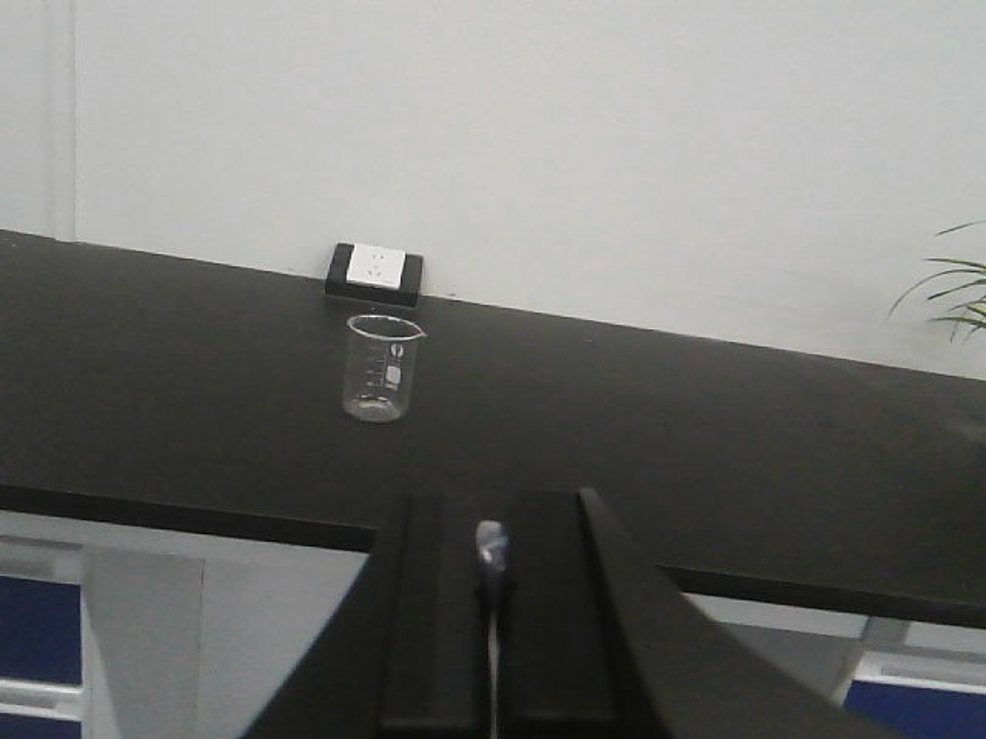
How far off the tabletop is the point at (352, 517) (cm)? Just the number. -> 0.0
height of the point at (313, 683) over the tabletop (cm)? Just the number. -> 28.4
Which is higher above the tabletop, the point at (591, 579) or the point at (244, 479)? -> point at (591, 579)
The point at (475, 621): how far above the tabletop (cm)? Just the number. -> 28.5
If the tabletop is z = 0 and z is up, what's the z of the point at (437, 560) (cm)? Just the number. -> 28.4
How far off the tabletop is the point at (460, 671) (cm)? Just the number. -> 28.6
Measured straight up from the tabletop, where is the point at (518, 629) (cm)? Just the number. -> 28.6
